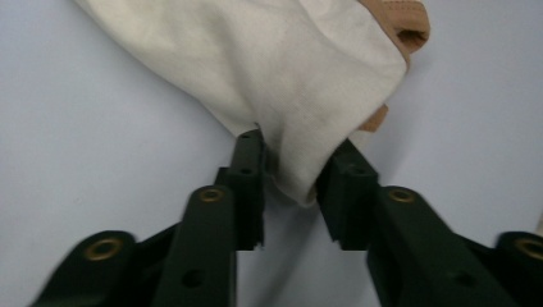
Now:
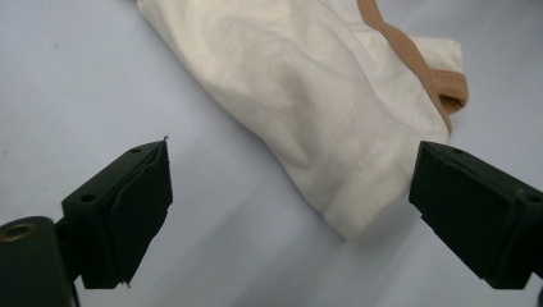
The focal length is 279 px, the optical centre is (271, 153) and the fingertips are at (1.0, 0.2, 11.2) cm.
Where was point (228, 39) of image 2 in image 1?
out of view
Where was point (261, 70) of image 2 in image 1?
[182, 17]
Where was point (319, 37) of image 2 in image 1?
out of view
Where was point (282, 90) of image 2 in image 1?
[208, 35]
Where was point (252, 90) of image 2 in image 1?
[177, 43]
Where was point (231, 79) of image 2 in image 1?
[154, 36]
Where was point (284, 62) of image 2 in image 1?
[204, 1]
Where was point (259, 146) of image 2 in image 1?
[196, 107]
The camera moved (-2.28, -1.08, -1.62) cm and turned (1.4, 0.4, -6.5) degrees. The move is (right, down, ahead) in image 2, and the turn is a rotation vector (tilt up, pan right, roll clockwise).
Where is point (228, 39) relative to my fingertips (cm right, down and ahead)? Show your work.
Match in image 1: out of view, so can't triangulate
Estimated depth ≈ 12.0 cm
Right of the camera = (x - centre x) * depth / focal length = (228 - 271) * 12.0 / 279 = -1.8 cm
Down from the camera = (y - centre y) * depth / focal length = (39 - 153) * 12.0 / 279 = -4.9 cm
From the fingertips = (right, down, depth) - fingertips = (-1.8, -4.9, 12.0) - (1.0, 0.2, 11.2) = (-2.8, -5.1, 0.8) cm
If I closed now, would that point be between the fingertips? no
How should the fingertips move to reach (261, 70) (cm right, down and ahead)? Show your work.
Match in image 1: (182, 17)
Lens distortion: small
Without the rotation = (182, 17) rotated by (-1.4, -0.4, 6.5) degrees = (196, 16)
Disparity in x = 196 - 261 = -65 px
Pixels from centre = 196 - 271 = -75 px
Depth = (focal length * move right - pixels from centre * move ahead) / disparity = (279 * (-2.28) - (-75) * (-1.62)) / (-65) = (-636.12 - 121.5) / (-65) = -757.62 / (-65) = 11.7 cm
Right of the camera = (x - centre x) * depth / focal length = (261 - 271) * 11.7 / 279 = -0.4 cm
Down from the camera = (y - centre y) * depth / focal length = (70 - 153) * 11.7 / 279 = -3.5 cm
From the fingertips = (right, down, depth) - fingertips = (-0.4, -3.5, 11.7) - (1.0, 0.2, 11.2) = (-1.4, -3.7, 0.5) cm
If I closed now, would that point be between the fingertips? no
